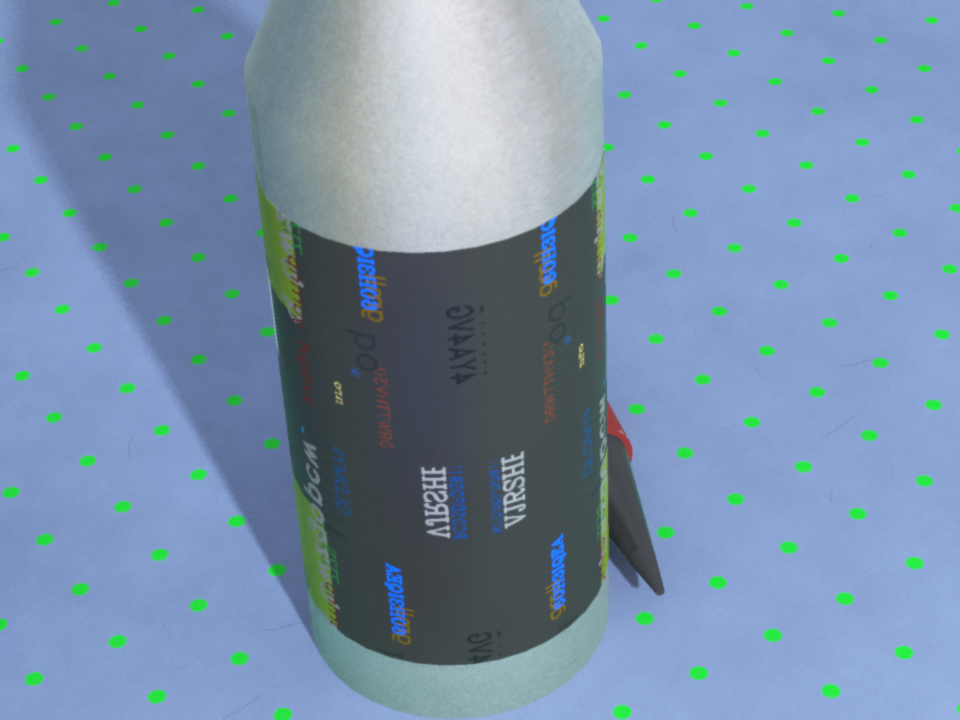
Guess how far the point at x=256, y=227 is from the lens. (Unit: cm)
Answer:
58.6 centimeters.
Guess how far the point at x=406, y=69 is from the lens. (Unit: cm)
Answer:
36.7 centimeters.
Guess how far the point at x=287, y=486 is from the lens. (Unit: cm)
Answer:
50.8 centimeters.
Guess how far the point at x=920, y=233 is from the lens. (Unit: cm)
Answer:
57.2 centimeters.
